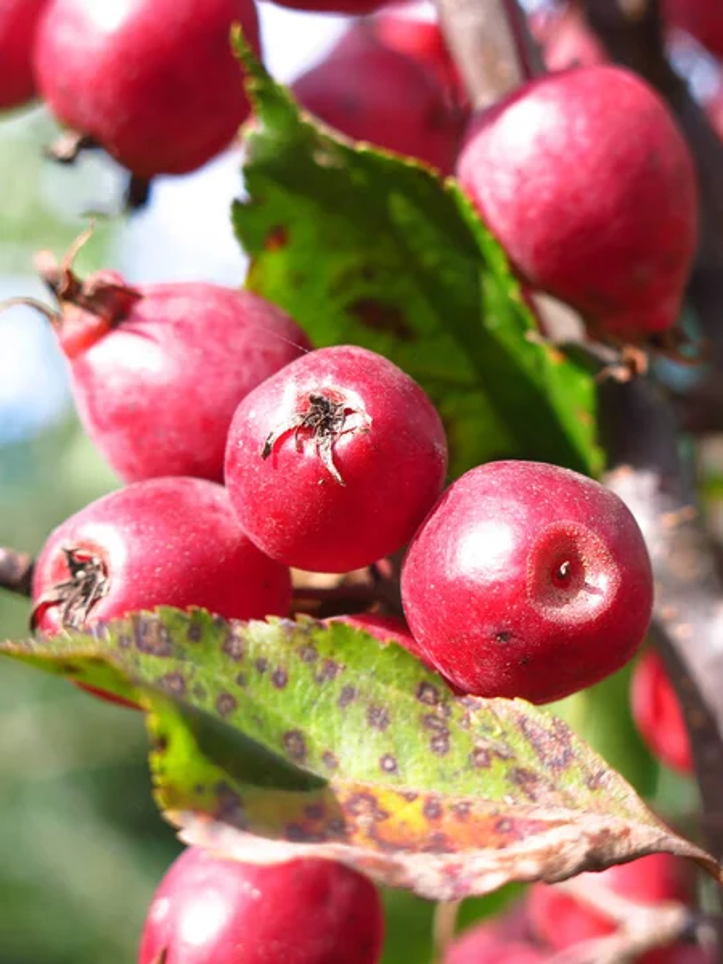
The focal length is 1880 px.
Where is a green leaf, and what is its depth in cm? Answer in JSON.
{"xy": [407, 285], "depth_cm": 19.6}
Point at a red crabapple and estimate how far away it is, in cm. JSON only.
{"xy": [590, 195], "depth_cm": 18.6}
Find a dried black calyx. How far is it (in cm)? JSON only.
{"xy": [322, 428], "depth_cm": 15.1}
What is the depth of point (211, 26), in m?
0.20
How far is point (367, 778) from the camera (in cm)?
15.4
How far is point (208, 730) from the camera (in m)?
0.15
